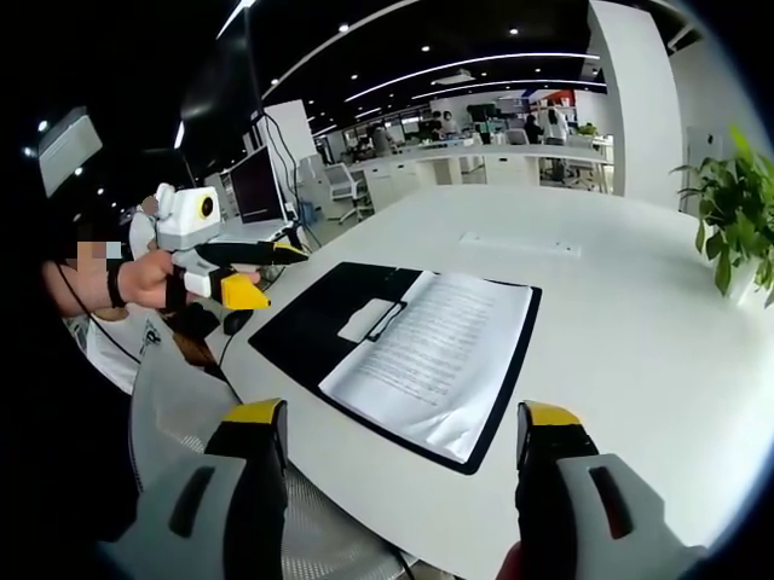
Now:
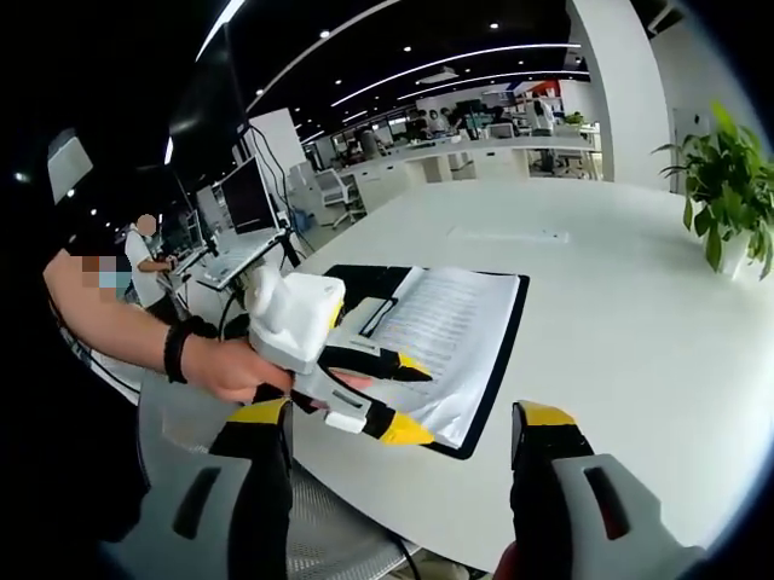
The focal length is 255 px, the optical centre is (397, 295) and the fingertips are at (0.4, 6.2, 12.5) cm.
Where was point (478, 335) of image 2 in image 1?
[489, 346]
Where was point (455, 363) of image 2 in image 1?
[465, 374]
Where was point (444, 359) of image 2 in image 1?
[454, 369]
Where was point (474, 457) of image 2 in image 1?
[480, 472]
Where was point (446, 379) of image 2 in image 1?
[455, 390]
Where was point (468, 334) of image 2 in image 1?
[479, 344]
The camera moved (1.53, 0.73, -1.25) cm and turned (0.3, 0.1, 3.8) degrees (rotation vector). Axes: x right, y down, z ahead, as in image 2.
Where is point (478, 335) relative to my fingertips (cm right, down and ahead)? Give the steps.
In image 1: (489, 346)
Lens distortion: too large to triangulate
Estimated depth: about 32.6 cm
Right of the camera: about 10.8 cm
Down from the camera: about 5.3 cm
From the fingertips = (right, down, depth) - fingertips = (10.8, 5.3, 32.6) - (0.4, 6.2, 12.5) = (10.4, -0.9, 20.1) cm
Between the fingers? no
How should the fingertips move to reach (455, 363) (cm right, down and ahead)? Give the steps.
In image 1: (465, 374)
Lens distortion: too large to triangulate
Estimated depth: about 29.9 cm
Right of the camera: about 7.1 cm
Down from the camera: about 8.2 cm
From the fingertips = (right, down, depth) - fingertips = (7.1, 8.2, 29.9) - (0.4, 6.2, 12.5) = (6.7, 2.0, 17.4) cm
Between the fingers? no
